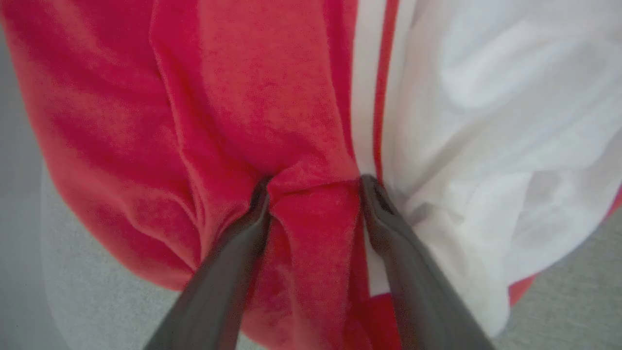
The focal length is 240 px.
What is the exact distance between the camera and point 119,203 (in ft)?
0.341

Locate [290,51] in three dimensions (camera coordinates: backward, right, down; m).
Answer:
(-0.090, -0.007, -0.044)

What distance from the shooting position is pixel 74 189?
0.348ft

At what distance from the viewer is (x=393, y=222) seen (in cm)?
7.9

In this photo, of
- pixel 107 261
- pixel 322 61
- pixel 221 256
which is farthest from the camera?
pixel 107 261

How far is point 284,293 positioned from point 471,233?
7.1 centimetres

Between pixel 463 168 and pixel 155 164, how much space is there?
0.122m

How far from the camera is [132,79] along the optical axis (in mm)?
104

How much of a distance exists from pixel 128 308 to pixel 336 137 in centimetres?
17.8

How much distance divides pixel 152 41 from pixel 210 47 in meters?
0.026

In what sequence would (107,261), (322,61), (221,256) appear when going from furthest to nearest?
(107,261)
(322,61)
(221,256)

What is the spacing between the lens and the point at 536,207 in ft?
0.250

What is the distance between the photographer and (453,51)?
7.2cm

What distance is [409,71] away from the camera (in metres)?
0.081

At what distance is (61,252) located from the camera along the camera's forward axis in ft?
0.521

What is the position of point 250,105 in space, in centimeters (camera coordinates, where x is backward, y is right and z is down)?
(-9.5, -2.4, -2.4)

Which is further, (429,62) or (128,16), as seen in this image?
(128,16)

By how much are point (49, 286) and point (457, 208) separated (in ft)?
0.910

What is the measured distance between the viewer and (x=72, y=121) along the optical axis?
0.336ft

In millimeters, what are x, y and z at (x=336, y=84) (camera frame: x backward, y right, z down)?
(-90, 10, -31)

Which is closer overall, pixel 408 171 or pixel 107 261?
pixel 408 171

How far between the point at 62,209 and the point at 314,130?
0.183m
